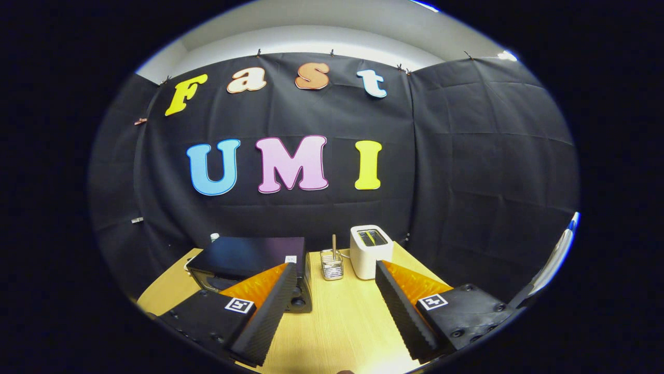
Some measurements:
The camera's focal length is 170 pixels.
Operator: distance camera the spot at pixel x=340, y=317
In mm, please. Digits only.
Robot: 345
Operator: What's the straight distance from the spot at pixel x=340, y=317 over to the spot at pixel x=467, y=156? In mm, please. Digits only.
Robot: 1100
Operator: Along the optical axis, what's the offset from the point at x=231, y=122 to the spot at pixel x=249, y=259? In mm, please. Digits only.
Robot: -364
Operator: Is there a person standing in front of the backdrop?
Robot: No, nobody is there
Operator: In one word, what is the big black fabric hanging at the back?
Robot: Curtain
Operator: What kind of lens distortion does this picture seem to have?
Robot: Fisheye distortion
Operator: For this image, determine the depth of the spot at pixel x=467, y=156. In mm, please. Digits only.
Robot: 778
